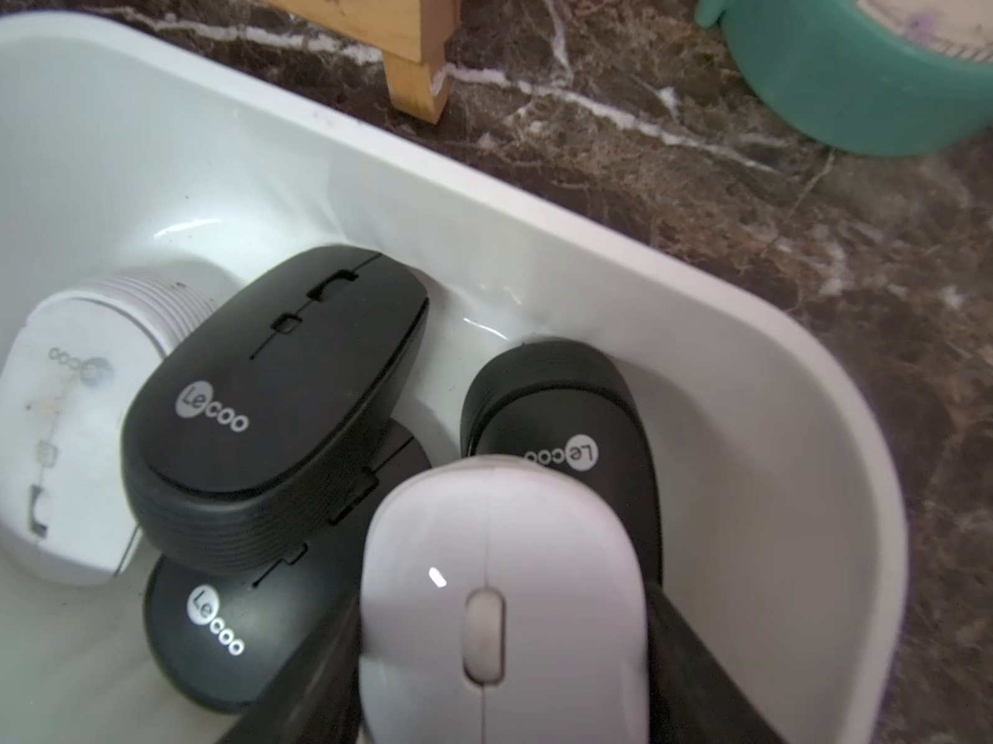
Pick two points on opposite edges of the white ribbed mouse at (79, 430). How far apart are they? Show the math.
True span ≈ 9.7 cm
Edges: (29, 571), (137, 269)
Span in pixels = √((137 - 29)² + (571 - 269)²) = 321 px
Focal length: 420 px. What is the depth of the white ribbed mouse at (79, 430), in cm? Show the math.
Depth = focal length × true span / span in pixels = 420 × 9.7 / 321 = 12.7 cm
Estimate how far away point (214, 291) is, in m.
0.149
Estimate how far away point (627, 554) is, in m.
0.077
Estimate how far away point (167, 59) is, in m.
0.100
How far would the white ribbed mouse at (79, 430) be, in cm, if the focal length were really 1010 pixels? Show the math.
Depth = focal length × true span / span in pixels = 1010 × 9.7 / 321 = 30.5 cm
